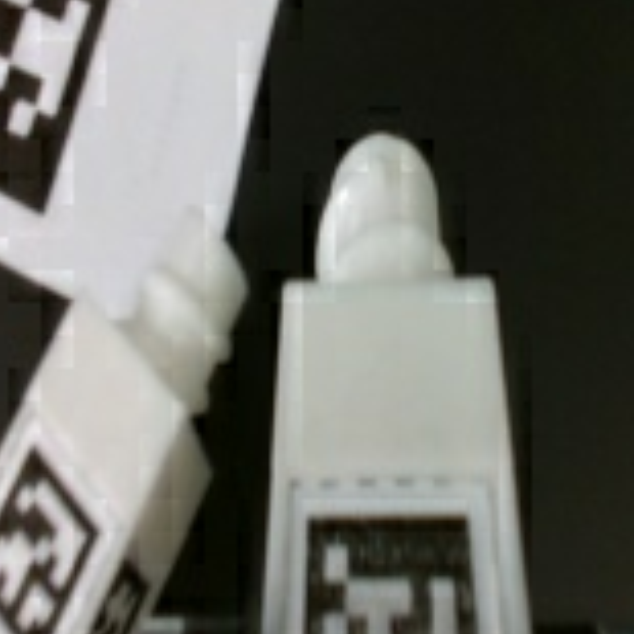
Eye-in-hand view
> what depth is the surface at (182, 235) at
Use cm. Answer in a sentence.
Relative to the camera, the surface at (182, 235) sits at a depth of 15.8 centimeters.
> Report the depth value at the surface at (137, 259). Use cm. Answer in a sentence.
Seen from the camera, the surface at (137, 259) lies at a depth of 18.2 centimeters.
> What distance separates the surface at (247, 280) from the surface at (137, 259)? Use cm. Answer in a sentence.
The vector from the surface at (247, 280) to the surface at (137, 259) has a length of 3.1 centimeters.
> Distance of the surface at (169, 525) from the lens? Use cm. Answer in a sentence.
The estimated depth of the surface at (169, 525) from the camera is 15.2 centimeters.
